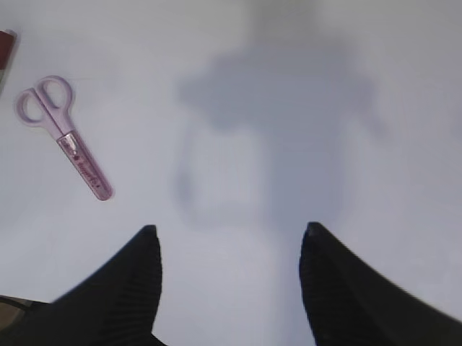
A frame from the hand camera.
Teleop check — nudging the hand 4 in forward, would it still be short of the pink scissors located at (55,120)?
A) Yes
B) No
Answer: A) Yes
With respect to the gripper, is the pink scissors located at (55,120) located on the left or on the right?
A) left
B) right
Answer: A) left
